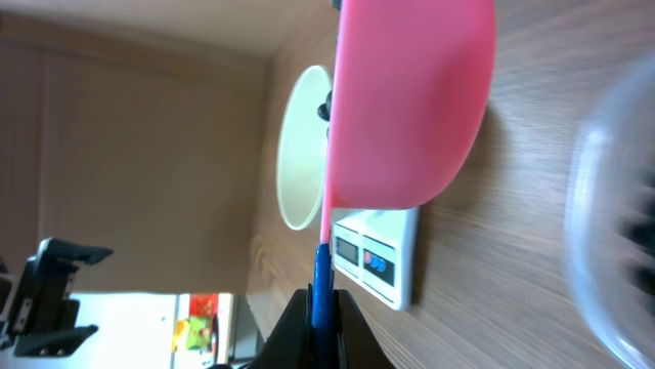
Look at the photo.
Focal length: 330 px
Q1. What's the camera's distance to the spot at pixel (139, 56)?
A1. That's 95 cm.

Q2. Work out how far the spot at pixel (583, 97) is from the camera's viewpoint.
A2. About 19 cm.

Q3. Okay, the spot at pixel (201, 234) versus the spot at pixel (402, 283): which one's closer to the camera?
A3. The spot at pixel (402, 283) sits closer.

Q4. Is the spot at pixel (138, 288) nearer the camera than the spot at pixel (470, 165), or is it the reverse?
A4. The spot at pixel (470, 165) is closest.

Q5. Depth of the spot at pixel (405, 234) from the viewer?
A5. The depth is 30 cm.

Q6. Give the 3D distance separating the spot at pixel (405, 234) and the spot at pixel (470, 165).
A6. Somewhere around 8 cm.

